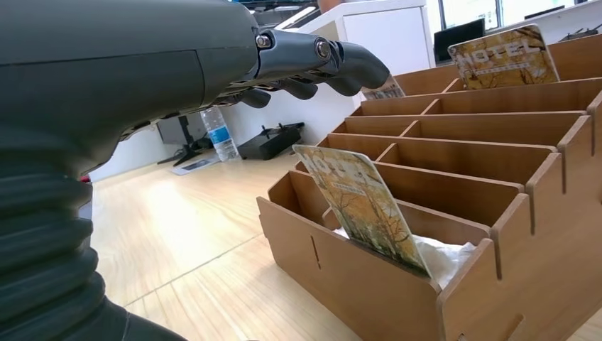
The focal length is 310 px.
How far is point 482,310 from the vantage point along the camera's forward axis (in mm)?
112

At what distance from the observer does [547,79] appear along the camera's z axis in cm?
15.7

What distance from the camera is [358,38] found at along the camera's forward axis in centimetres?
42.8

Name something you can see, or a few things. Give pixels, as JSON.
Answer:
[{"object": "key card", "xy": [363, 205]}]

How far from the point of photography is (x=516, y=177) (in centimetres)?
14.0

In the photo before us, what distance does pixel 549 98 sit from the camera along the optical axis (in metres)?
0.157
